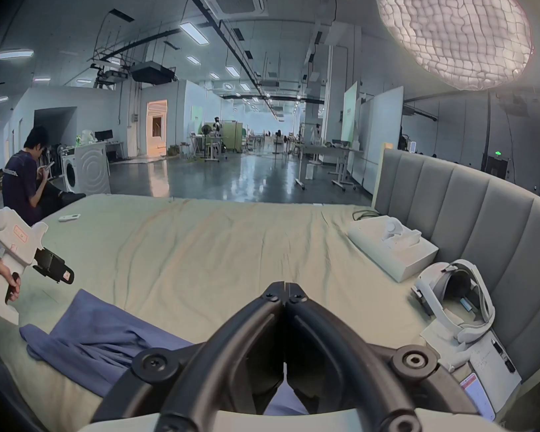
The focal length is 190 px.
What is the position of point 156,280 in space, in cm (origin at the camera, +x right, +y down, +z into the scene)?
(-29.9, 17.2, 42.4)

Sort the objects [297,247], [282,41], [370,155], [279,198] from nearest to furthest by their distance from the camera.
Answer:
1. [297,247]
2. [279,198]
3. [370,155]
4. [282,41]

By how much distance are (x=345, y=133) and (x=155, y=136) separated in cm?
701.9

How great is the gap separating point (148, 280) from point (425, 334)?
67.9 centimetres

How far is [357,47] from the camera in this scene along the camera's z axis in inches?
159.75

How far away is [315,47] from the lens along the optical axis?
4.690 m

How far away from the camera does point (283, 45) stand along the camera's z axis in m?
4.983

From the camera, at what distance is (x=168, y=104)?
578.5 cm

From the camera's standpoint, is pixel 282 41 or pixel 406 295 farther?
pixel 282 41

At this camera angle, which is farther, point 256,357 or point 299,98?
point 299,98

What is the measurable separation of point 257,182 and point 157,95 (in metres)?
6.251

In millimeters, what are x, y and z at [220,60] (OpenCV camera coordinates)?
(-2052, -5956, 5533)

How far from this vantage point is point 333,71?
4.569m

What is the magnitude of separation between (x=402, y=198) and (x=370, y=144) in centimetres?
287.0

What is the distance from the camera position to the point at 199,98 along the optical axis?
6.256m

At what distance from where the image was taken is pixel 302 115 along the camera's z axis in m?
6.461

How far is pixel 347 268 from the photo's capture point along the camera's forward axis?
1.687 feet

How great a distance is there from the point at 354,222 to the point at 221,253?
48.1cm

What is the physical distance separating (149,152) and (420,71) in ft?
36.301

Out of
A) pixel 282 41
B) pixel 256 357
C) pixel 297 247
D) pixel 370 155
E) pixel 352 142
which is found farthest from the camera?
pixel 282 41

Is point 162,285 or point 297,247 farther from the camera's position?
point 297,247

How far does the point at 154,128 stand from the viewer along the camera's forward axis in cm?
625.6

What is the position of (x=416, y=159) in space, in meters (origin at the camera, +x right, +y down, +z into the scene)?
(0.604, -0.227, 0.602)
